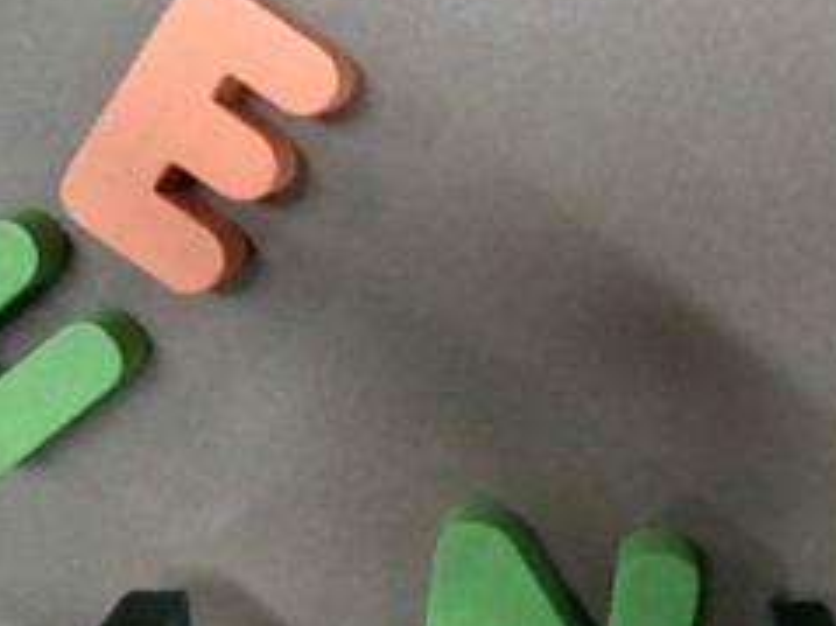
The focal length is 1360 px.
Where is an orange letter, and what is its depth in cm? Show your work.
Position in the image: (173, 131)
Edge pixels: (127, 256), (283, 15)
Size in the image = √((283 − 127)² + (256 − 15)²) = 287 px
True size ≈ 3.1 cm
Depth = focal length × true size ÷ size in the image = 1360 × 3.1 ÷ 287 = 14.7 cm
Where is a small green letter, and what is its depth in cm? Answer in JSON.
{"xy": [498, 606], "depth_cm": 15.0}
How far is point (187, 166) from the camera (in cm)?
14.5
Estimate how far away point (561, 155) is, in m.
0.149
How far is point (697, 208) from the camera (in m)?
0.149
